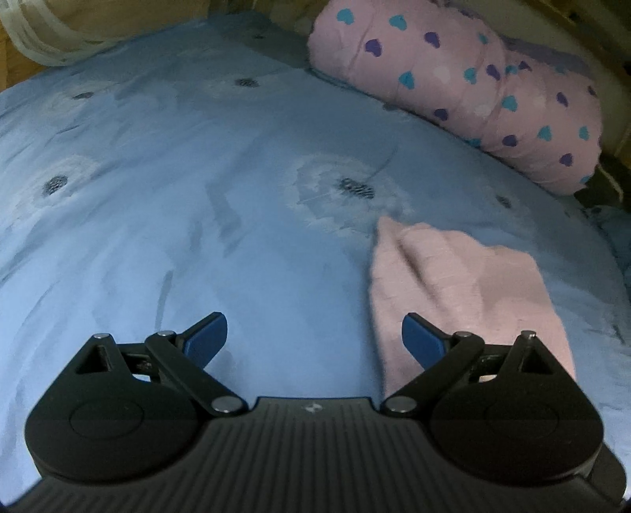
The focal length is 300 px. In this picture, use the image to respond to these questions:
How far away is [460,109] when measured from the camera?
23.24 inches

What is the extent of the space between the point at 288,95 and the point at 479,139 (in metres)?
0.480

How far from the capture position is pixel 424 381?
0.231 feet

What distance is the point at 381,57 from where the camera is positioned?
57.2 cm

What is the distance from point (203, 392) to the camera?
0.065 m

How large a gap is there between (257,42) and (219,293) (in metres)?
1.028

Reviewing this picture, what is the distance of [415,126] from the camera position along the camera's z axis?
625mm

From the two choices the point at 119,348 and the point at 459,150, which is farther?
the point at 459,150

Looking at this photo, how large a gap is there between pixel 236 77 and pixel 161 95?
20.0 centimetres

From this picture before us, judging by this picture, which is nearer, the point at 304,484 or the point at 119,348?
the point at 304,484

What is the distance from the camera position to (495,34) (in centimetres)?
52.4

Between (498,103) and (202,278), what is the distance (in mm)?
717

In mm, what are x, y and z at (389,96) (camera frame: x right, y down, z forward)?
(183, -377, 650)

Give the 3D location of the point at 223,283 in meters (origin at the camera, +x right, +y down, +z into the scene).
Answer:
(-0.075, 0.029, 0.232)

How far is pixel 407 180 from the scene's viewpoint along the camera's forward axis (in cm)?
42.8

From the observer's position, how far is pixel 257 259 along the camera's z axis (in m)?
0.258

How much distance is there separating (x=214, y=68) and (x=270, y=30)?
2.345 ft

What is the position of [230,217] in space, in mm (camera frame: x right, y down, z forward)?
(-84, -30, 283)

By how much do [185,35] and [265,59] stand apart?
12.90 inches

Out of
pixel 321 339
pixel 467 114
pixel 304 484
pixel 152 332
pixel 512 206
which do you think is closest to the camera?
pixel 304 484

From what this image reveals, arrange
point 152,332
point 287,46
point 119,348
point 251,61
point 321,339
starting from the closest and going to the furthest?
point 119,348 → point 152,332 → point 321,339 → point 251,61 → point 287,46

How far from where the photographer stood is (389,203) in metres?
0.367

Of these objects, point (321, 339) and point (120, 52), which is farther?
point (120, 52)
